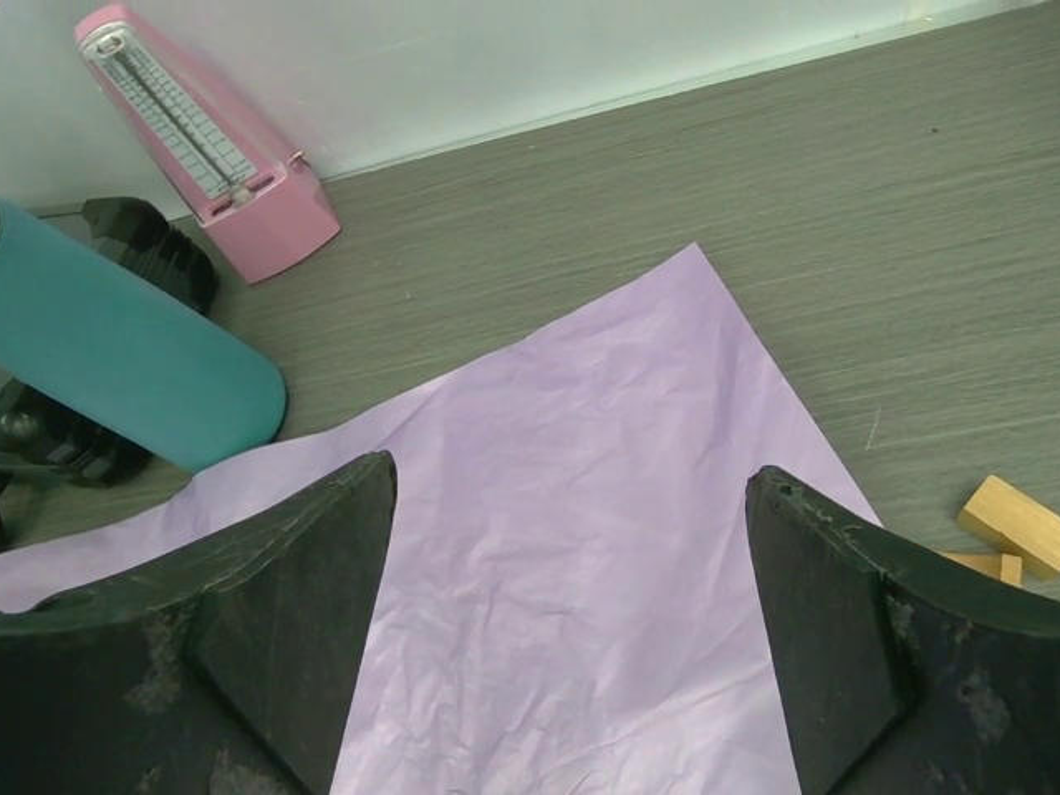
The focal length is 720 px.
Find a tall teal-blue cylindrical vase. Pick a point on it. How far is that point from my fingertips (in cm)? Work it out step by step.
Where the fingertips would meet: pixel (566, 482), depth ~ 14.9 cm
Tall teal-blue cylindrical vase: pixel (52, 313), depth ~ 37.5 cm
Forward = object depth - fingertip depth = 37.5 - 14.9 = 22.6 cm
Right of the fingertips ~ -27.7 cm
Down from the fingertips ~ -6.3 cm
Distance = sqrt(forward**2 + right**2 + down**2) = sqrt(22.6**2 + (-27.7)**2 + (-6.3)**2) = 36.3 cm
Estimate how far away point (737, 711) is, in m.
0.352
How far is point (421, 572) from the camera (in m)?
0.444
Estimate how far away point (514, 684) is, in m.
0.397
